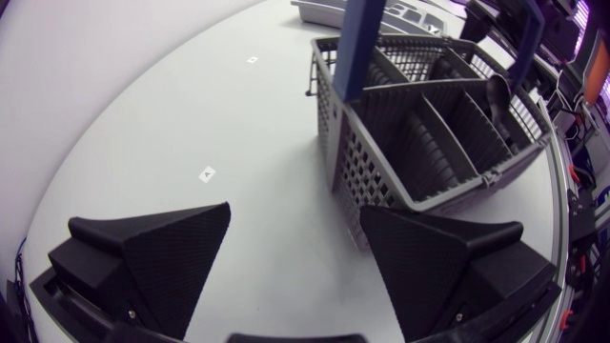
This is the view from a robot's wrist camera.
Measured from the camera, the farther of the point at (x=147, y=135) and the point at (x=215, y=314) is the point at (x=147, y=135).
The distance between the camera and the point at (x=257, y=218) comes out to 20cm.
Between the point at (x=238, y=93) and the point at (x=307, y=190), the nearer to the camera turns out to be the point at (x=307, y=190).
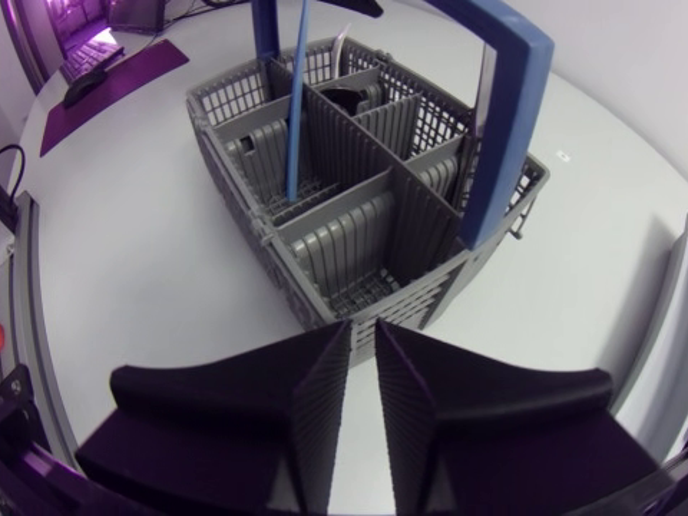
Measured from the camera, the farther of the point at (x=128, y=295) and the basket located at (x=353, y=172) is the point at (x=128, y=295).
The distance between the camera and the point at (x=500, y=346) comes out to 22cm.
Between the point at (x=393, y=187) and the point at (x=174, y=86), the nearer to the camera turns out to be the point at (x=393, y=187).
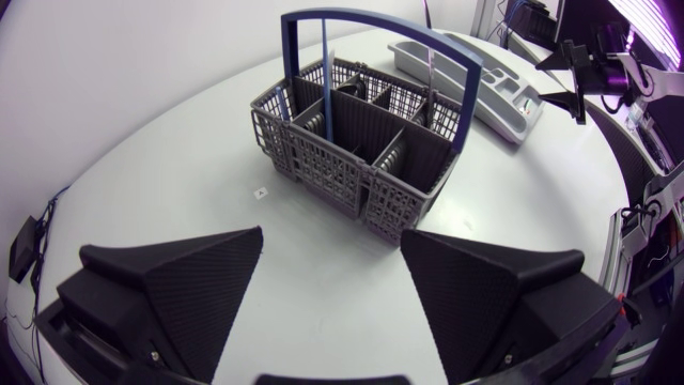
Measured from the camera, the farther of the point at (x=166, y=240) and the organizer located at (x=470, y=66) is the point at (x=166, y=240).
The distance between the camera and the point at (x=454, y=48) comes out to 14cm.
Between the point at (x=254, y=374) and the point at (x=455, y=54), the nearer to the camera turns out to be the point at (x=455, y=54).
